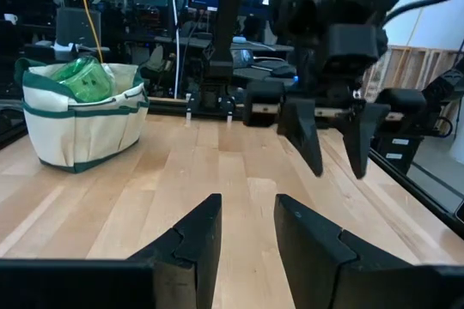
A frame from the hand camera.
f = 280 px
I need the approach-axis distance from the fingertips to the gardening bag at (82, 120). 30.2 cm
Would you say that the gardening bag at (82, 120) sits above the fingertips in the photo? yes
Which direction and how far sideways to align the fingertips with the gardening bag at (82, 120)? left by 21.5 cm
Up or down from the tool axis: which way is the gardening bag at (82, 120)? down
